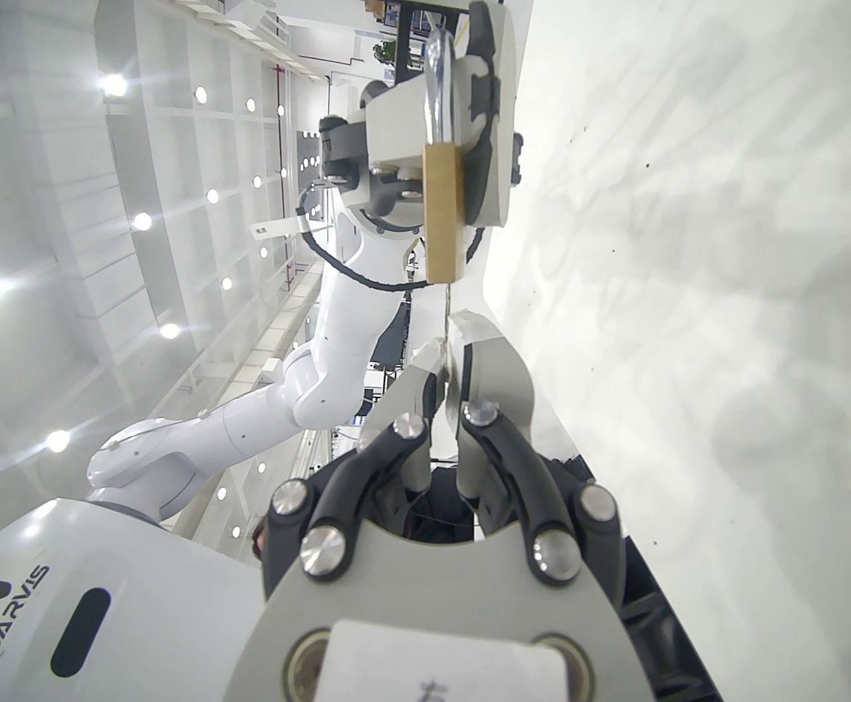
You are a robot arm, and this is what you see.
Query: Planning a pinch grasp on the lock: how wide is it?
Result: 1.0 centimeters
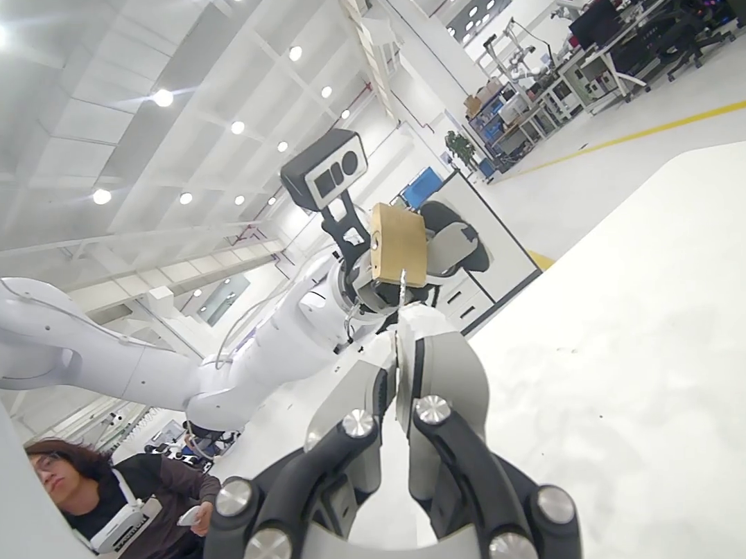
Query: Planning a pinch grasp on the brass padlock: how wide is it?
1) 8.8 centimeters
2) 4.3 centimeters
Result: 2
